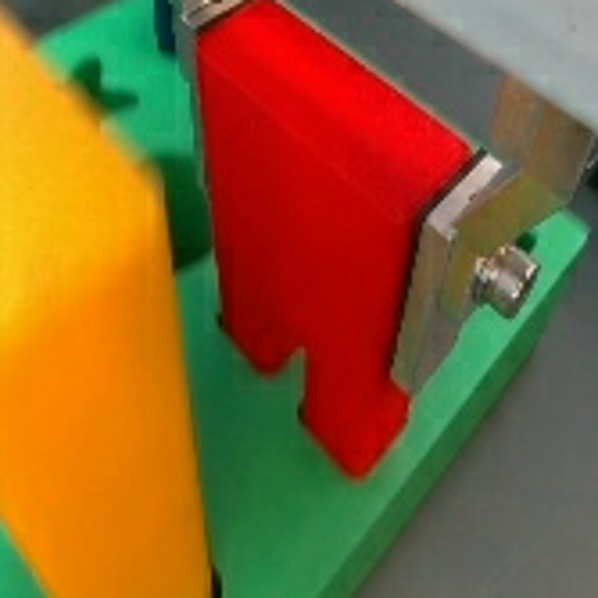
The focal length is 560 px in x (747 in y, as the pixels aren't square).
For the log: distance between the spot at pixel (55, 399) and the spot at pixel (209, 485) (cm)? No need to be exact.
Taking depth into account, the spot at pixel (55, 399) and the spot at pixel (209, 485) are 10 centimetres apart.
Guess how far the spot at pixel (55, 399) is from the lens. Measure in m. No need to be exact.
In camera coordinates, the spot at pixel (55, 399) has a depth of 0.07 metres.
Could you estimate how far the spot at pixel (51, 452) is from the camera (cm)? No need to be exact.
The spot at pixel (51, 452) appears at a camera distance of 7 centimetres.
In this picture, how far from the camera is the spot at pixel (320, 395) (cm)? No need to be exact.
The range from the camera to the spot at pixel (320, 395) is 16 centimetres.
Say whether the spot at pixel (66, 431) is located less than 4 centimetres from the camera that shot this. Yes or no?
no
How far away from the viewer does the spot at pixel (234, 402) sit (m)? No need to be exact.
From where the picture was taken, the spot at pixel (234, 402) is about 0.17 metres away.
